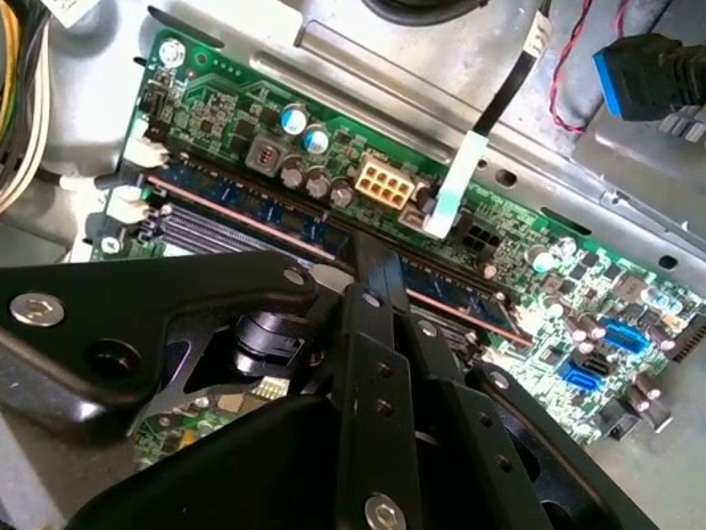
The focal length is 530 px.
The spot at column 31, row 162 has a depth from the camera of 18 centimeters.
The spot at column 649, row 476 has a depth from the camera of 23 centimeters.
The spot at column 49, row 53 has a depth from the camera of 17 centimeters.
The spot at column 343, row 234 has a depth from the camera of 18 centimeters.
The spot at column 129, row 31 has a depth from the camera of 17 centimeters.
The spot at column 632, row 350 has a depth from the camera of 23 centimeters.
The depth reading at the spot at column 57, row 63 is 18 centimeters.
